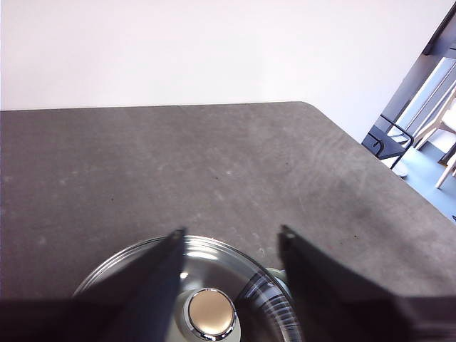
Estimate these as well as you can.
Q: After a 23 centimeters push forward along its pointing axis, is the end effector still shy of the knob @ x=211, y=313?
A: No.
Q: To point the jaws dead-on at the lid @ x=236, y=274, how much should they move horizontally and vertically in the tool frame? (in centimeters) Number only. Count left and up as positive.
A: -0.3, -18.5
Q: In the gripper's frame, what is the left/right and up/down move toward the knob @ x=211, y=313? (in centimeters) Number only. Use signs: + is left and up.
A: 1.8, -13.2
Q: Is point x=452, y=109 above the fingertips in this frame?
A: Yes.
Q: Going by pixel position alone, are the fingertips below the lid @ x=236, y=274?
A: No.
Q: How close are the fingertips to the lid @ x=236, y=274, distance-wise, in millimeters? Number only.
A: 281
